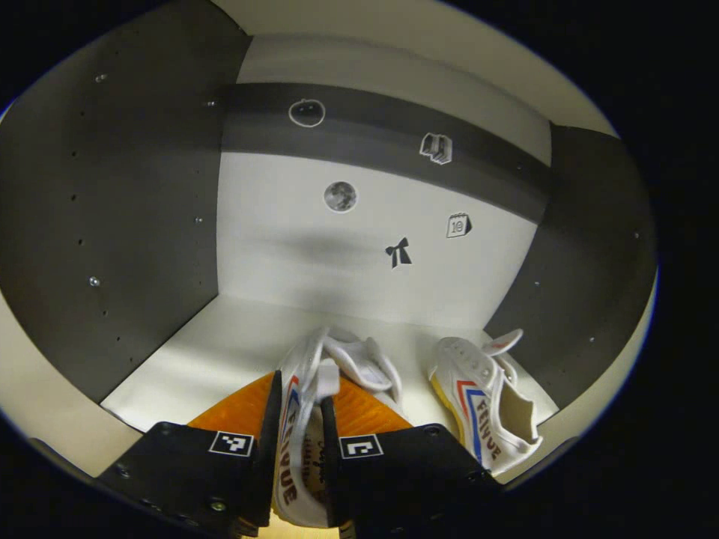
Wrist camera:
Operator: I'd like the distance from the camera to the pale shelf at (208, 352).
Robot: Estimated at 0.195 metres.
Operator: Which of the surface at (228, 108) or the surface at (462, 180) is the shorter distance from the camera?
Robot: The surface at (228, 108) is closer.
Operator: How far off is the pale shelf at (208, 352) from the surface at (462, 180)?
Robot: Just about 0.358 metres.
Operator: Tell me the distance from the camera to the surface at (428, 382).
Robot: Depth: 0.241 metres.
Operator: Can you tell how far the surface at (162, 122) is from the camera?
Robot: It's about 0.095 metres away.
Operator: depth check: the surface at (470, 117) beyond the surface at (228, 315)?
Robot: no
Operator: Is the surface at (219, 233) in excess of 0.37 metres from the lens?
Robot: no
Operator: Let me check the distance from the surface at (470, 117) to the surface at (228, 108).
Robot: I get 0.280 metres.
